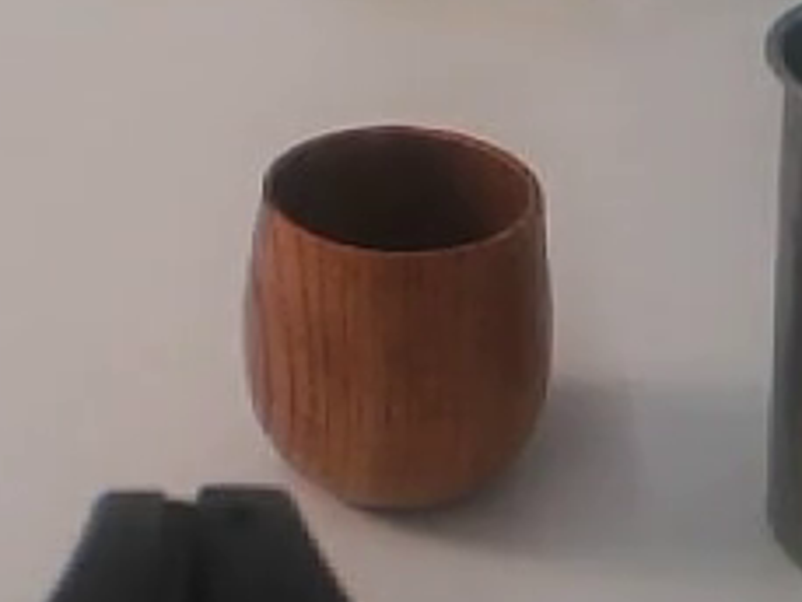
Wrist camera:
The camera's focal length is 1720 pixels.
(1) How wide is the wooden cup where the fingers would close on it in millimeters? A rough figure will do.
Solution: 70 mm
